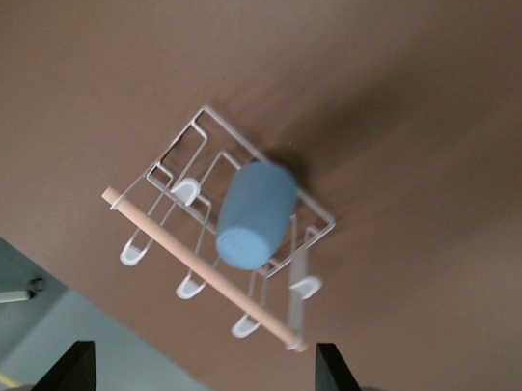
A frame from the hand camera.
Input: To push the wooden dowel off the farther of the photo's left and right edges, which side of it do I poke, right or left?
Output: Left.
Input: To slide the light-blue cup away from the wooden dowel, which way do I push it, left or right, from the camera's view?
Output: Right.
